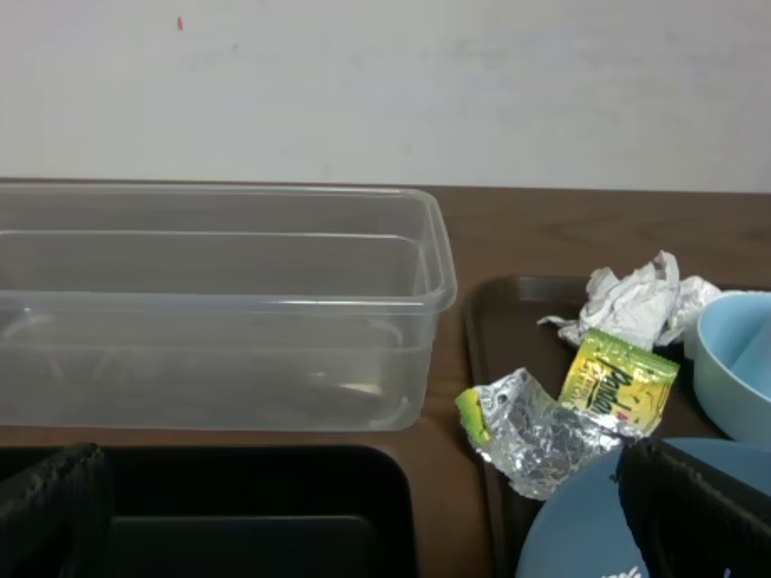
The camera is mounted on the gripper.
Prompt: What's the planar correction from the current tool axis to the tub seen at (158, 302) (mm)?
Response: It's 97 mm to the left and 52 mm down.

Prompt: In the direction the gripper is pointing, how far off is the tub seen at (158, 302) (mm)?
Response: Close to 156 mm.

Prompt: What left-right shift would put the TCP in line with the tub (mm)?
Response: Close to 97 mm to the left.

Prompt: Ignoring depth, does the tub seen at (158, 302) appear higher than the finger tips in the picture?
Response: Yes.

